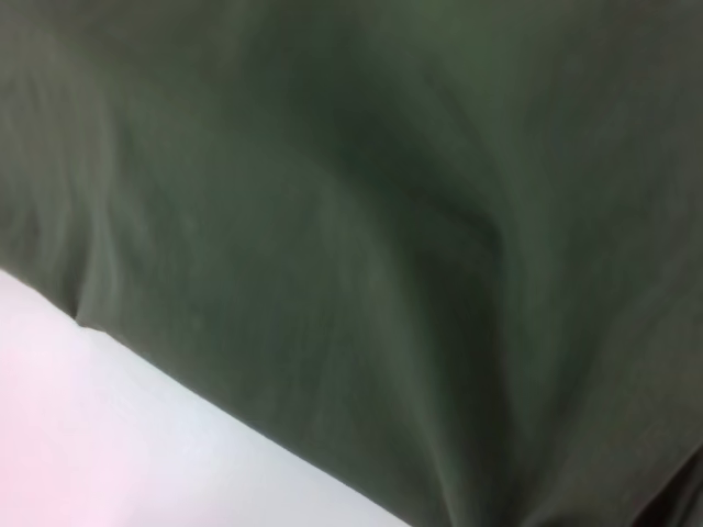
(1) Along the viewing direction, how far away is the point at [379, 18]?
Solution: 22.3 centimetres
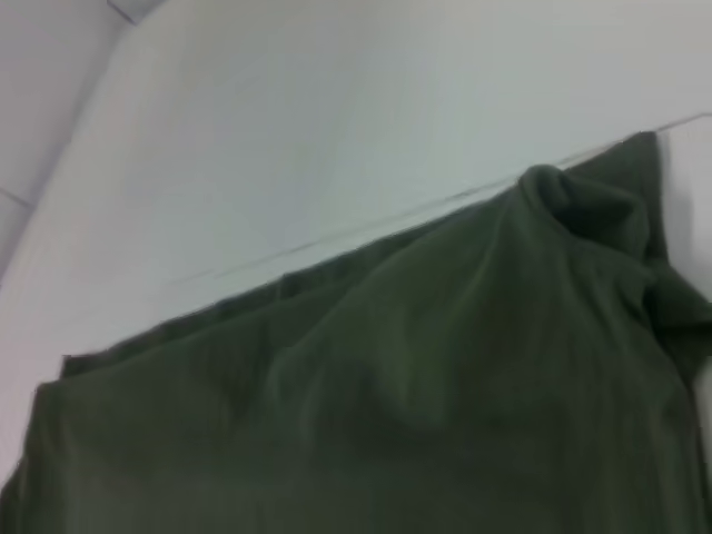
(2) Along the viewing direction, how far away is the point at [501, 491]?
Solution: 28.6 centimetres
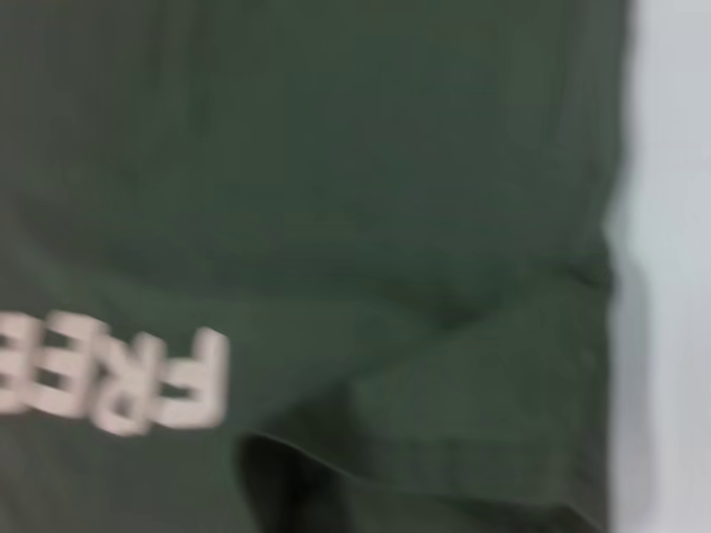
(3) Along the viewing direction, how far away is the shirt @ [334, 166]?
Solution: 33.8 centimetres
